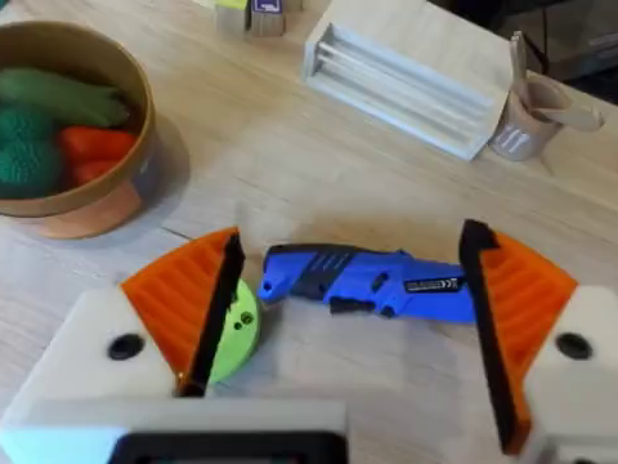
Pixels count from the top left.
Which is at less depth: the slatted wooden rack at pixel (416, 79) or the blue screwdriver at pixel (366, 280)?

Between the blue screwdriver at pixel (366, 280) and the slatted wooden rack at pixel (416, 79), the nearer to the camera turns out to be the blue screwdriver.

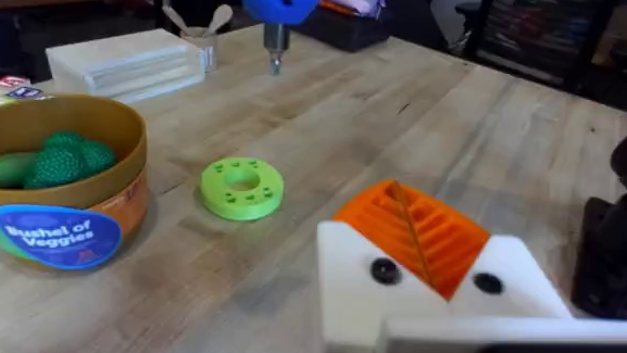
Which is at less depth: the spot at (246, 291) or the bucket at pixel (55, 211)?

Between the bucket at pixel (55, 211) and the spot at (246, 291), the nearer to the camera turns out to be the bucket at pixel (55, 211).

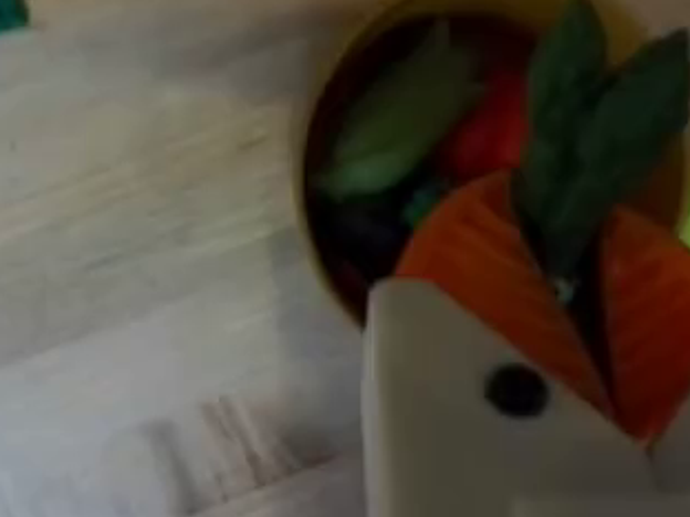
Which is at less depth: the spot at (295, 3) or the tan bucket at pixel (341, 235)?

Between the tan bucket at pixel (341, 235) and the spot at (295, 3), the nearer to the camera turns out to be the tan bucket at pixel (341, 235).

